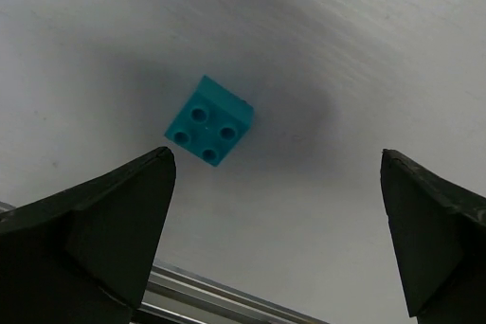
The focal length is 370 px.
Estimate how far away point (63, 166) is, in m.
0.214
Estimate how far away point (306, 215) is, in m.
0.231
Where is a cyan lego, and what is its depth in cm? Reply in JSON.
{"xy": [215, 118], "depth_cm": 17.6}
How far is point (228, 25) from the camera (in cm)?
17.5
